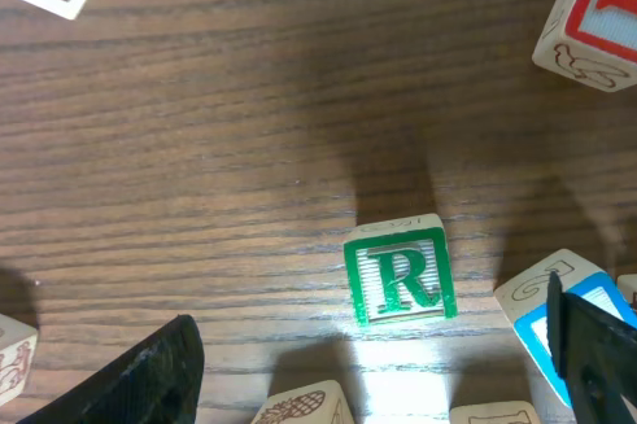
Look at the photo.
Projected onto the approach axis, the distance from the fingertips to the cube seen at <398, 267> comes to 3.0 cm.
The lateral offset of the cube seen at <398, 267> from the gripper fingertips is 1.0 cm to the right.
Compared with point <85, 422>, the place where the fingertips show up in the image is higher.
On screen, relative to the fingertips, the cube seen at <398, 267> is higher.
